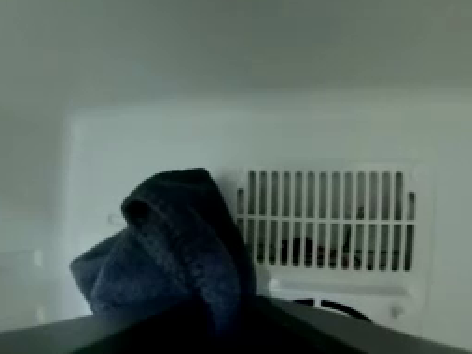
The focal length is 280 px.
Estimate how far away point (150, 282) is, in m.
0.101
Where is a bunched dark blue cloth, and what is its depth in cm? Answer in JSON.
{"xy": [176, 239], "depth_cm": 10.2}
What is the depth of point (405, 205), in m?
0.116
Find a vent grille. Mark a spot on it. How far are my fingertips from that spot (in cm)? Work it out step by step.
Where the fingertips would meet: at (208, 293), depth: about 10.7 cm
Vent grille: at (331, 218), depth: about 12.7 cm
Forward = object depth - fingertip depth = 12.7 - 10.7 = 2.0 cm
Right of the fingertips: about 5.6 cm
Down from the fingertips: about -2.5 cm
Distance = sqrt(forward^2 + right^2 + down^2) = sqrt(2.0^2 + 5.6^2 + (-2.5)^2) = 6.5 cm
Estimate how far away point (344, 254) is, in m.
0.123
